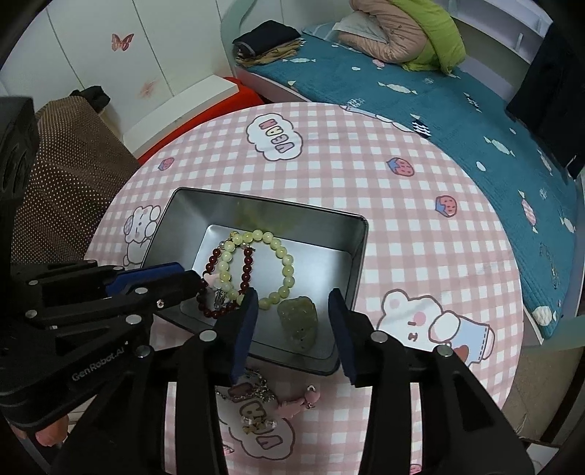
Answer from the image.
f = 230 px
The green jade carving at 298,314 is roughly 2.9 centimeters across.
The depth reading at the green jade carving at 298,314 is 17.1 centimeters.
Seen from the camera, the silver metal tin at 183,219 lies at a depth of 17.5 centimeters.
